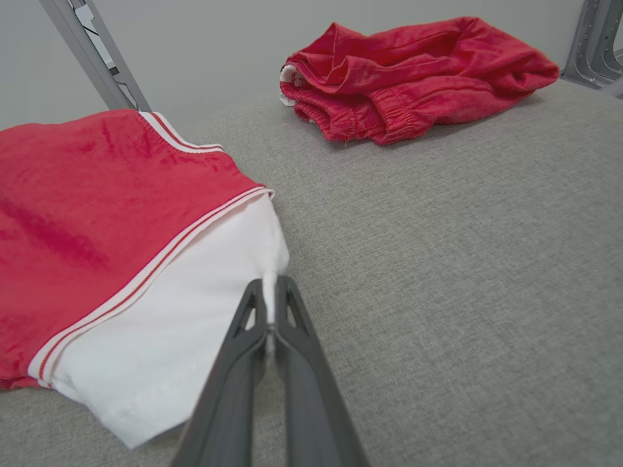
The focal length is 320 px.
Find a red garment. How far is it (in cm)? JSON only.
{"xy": [380, 85], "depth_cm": 20.1}
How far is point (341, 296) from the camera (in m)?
0.148
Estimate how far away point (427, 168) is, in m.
0.191
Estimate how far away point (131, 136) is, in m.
0.241
